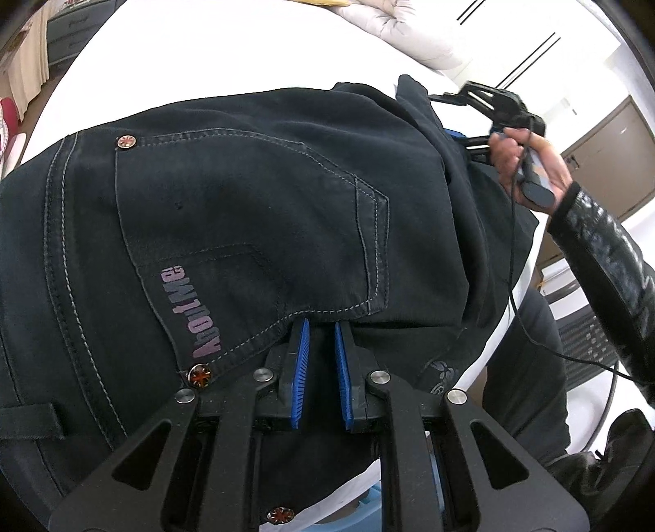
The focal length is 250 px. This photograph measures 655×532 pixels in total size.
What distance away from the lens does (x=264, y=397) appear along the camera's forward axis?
0.068 meters

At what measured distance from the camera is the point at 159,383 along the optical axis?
78mm

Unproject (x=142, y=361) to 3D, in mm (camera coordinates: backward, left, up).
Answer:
(-77, 71, -38)

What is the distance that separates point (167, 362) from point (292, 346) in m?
0.052

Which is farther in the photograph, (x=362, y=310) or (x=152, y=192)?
(x=362, y=310)

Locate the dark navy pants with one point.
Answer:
(245, 213)

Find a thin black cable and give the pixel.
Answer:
[564, 357]

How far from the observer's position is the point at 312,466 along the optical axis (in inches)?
3.74

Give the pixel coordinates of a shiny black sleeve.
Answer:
(606, 254)

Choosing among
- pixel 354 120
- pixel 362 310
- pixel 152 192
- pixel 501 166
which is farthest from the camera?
pixel 501 166

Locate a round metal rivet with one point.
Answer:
(125, 141)

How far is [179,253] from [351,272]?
0.081 m

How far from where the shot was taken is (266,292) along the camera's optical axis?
0.113 m

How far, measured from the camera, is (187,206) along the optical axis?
3.85 inches

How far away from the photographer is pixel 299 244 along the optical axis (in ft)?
0.384

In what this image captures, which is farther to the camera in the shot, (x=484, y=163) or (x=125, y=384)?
(x=484, y=163)

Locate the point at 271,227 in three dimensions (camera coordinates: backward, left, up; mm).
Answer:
(-113, 24, 18)

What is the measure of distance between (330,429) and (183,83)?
0.992 ft

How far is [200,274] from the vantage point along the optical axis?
100 mm

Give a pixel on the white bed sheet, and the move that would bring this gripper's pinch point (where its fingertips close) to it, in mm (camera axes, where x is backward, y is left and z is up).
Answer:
[254, 53], offset (-121, 96, 327)

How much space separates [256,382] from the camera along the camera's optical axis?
71 mm

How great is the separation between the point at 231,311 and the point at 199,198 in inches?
2.01
